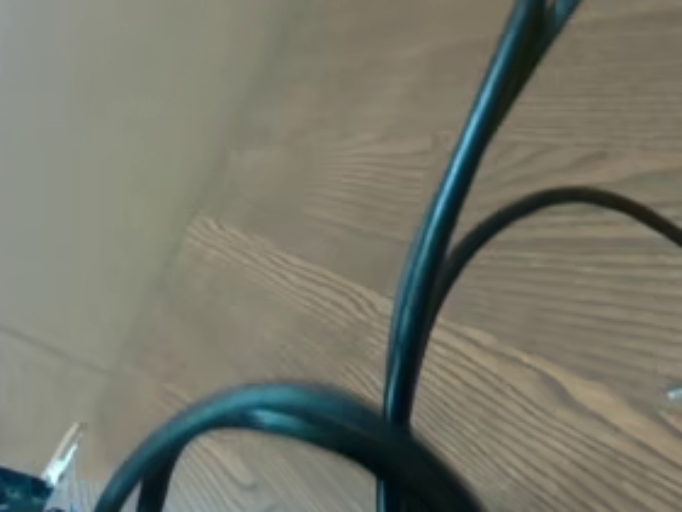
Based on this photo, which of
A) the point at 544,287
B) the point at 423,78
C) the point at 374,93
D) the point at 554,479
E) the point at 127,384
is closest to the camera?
the point at 554,479

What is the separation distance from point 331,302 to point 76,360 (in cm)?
48.6

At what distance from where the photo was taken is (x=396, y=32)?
0.736 meters

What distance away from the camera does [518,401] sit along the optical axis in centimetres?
39.4

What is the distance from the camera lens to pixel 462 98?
22.72 inches

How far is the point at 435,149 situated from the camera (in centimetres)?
57.8

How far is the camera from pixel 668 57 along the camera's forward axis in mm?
413

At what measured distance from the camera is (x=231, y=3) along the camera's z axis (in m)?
0.986

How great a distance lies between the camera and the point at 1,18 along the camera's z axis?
0.887 meters

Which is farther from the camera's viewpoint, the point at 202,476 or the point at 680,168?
the point at 202,476

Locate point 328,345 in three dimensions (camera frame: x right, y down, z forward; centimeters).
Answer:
(-0.7, 6.6, 58.0)

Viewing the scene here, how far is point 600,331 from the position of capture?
0.368 meters

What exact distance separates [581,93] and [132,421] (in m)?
0.604

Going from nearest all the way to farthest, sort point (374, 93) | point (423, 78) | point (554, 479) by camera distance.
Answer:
point (554, 479)
point (423, 78)
point (374, 93)

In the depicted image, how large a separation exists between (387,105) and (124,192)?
0.415 meters

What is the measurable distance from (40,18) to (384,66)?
0.420 meters

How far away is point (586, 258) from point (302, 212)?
0.371m

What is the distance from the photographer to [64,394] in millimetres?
971

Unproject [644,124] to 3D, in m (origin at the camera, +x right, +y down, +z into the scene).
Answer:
(0.161, -0.070, 0.406)

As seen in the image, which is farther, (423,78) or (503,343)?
(423,78)

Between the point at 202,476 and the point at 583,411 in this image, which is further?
the point at 202,476

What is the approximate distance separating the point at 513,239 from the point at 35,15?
2.199ft

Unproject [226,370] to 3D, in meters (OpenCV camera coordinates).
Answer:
(-0.099, 0.102, 0.713)
